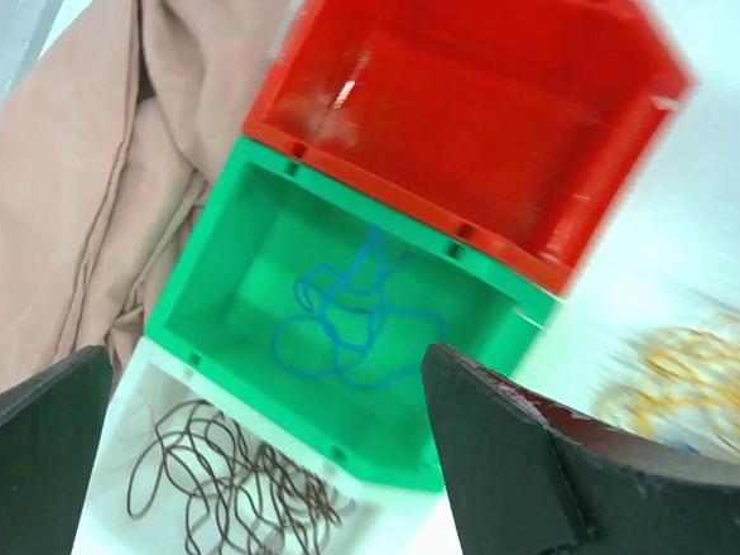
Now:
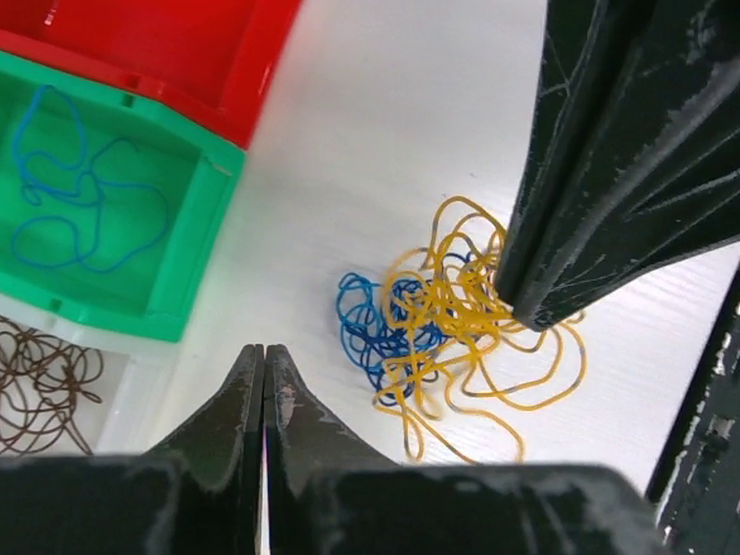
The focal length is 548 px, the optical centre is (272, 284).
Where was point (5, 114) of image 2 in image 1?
[280, 203]
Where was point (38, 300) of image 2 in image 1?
[319, 444]
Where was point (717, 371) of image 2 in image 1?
out of view
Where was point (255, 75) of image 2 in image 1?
[593, 217]
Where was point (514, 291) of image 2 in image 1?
moved
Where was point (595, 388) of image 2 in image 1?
out of view
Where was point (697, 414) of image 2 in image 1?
out of view
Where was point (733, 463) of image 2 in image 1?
out of view
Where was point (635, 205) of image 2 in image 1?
moved
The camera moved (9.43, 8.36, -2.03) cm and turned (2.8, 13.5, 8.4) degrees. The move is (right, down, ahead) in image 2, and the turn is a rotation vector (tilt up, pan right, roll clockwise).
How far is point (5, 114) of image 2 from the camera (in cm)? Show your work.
In image 1: (280, 203)
Lens distortion: small
Without the rotation = (280, 203) rotated by (-2.8, -13.5, -8.4) degrees = (139, 238)
Parallax in x = 139 - 5 = 134 px
Pixels from centre = 139 - 272 = -133 px
Depth = (focal length × move right - pixels from centre × move ahead) / parallax = (548 × 9.43 - (-133) × (-2.03)) / 134 = (5167.64 - 269.99) / 134 = 4897.65 / 134 = 36.5 cm
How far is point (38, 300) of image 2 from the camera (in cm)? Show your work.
In image 1: (319, 444)
Lens distortion: small
Without the rotation = (319, 444) rotated by (-2.8, -13.5, -8.4) degrees = (215, 475)
Parallax in x = 215 - 38 = 177 px
Pixels from centre = 215 - 272 = -57 px
Depth = (focal length × move right - pixels from centre × move ahead) / parallax = (548 × 9.43 - (-57) × (-2.03)) / 177 = (5167.64 - 115.71) / 177 = 5051.93 / 177 = 28.5 cm
